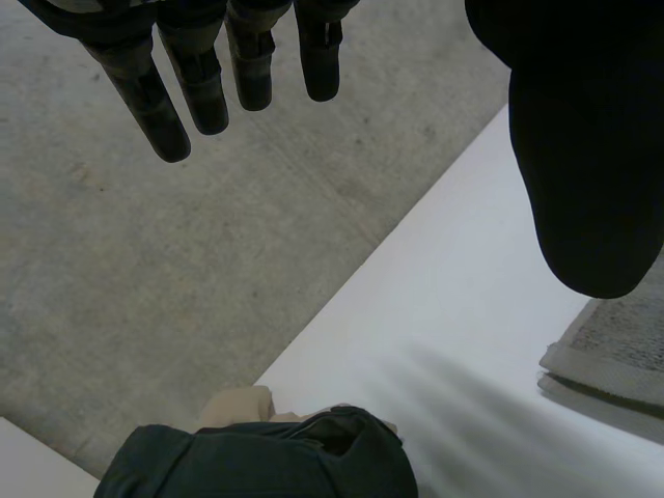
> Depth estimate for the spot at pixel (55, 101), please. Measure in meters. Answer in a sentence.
The distance from the camera to the spot at pixel (55, 101) is 0.571 metres.
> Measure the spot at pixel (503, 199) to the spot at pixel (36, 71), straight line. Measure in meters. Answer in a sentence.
The distance from the spot at pixel (503, 199) to the spot at pixel (36, 71) is 0.650 metres.
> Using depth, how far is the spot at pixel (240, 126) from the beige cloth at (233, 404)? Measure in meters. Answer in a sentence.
The beige cloth at (233, 404) lies at a distance from the spot at pixel (240, 126) of about 0.417 metres.
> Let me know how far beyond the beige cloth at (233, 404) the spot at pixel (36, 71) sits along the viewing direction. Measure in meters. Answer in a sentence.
Along the viewing axis, the spot at pixel (36, 71) lies beyond the beige cloth at (233, 404) by 0.097 metres.
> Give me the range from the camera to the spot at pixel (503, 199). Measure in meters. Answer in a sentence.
Seen from the camera, the spot at pixel (503, 199) lies at a depth of 0.488 metres.
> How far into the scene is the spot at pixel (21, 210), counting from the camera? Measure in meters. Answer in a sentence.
Seen from the camera, the spot at pixel (21, 210) lies at a depth of 0.567 metres.
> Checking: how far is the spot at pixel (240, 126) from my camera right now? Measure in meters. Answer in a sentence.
From where the picture was taken, the spot at pixel (240, 126) is about 0.645 metres away.
